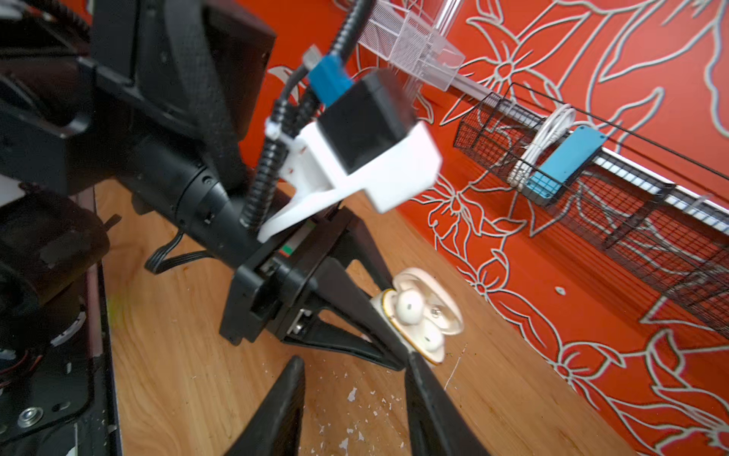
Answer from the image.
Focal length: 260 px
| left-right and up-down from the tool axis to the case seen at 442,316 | 5.4 centimeters right / 3.7 centimeters down. |
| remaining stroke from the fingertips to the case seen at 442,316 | 6.0 centimeters. |
